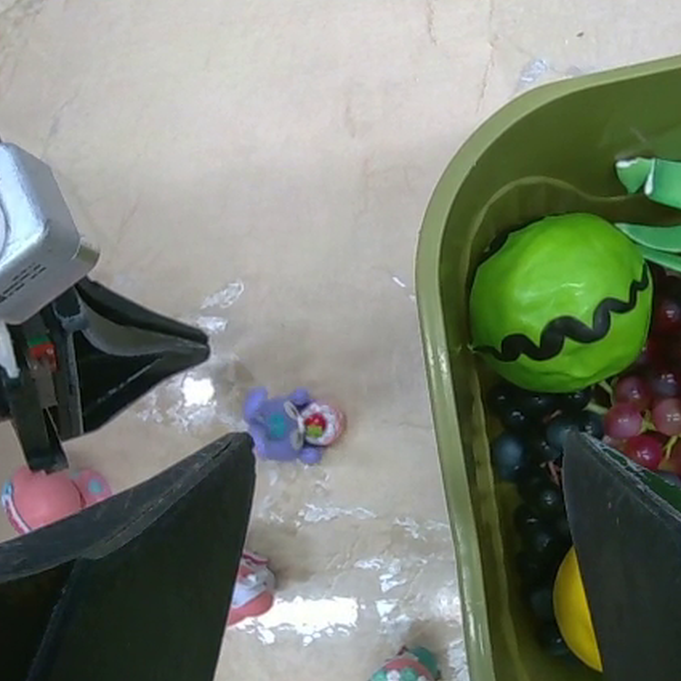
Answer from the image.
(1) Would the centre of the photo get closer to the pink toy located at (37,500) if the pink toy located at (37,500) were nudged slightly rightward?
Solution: yes
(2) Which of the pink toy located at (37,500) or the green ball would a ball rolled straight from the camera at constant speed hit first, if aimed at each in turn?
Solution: the green ball
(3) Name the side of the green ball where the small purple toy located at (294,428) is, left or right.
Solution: left
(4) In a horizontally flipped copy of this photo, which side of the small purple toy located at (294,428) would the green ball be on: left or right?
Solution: left
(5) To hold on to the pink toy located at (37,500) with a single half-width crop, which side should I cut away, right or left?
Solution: right
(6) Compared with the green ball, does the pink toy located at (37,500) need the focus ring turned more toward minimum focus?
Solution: no
